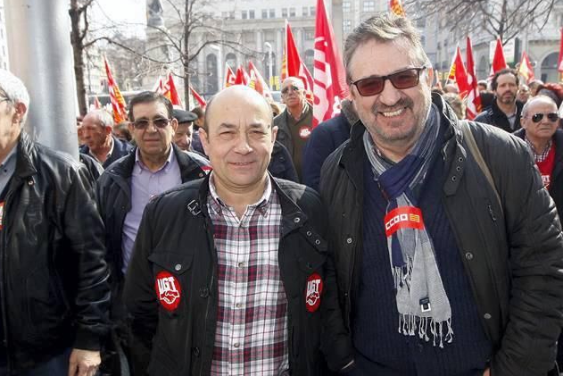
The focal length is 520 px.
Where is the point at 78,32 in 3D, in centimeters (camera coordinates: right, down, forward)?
(-357, -273, 894)

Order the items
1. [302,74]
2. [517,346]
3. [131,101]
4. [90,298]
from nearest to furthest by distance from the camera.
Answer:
[517,346]
[90,298]
[131,101]
[302,74]

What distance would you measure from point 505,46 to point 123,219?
14229 millimetres

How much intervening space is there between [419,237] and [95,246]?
4.82 ft

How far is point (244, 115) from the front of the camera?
1.92 metres

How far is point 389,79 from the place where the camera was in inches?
72.9

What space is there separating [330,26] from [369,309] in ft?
15.8

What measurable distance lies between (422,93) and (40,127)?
2061 mm

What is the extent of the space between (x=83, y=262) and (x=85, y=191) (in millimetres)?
328

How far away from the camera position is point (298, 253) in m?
1.96

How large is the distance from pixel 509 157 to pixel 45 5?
2.39 m

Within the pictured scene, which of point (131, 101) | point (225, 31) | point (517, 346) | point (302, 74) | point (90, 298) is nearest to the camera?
point (517, 346)

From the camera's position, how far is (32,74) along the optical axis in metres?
2.75

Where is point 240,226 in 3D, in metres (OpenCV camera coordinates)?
(-0.16, 0.15, 1.99)

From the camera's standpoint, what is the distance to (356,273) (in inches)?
78.5

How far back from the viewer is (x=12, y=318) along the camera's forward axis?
2244mm

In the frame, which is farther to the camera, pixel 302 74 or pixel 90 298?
pixel 302 74

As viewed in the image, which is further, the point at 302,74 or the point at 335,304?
the point at 302,74

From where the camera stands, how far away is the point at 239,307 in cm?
196

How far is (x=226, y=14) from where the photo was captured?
75.2 m

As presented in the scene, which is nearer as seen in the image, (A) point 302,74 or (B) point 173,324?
(B) point 173,324

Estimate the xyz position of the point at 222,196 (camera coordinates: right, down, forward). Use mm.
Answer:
(-233, 35, 2026)

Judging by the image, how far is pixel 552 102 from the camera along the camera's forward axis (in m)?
3.56
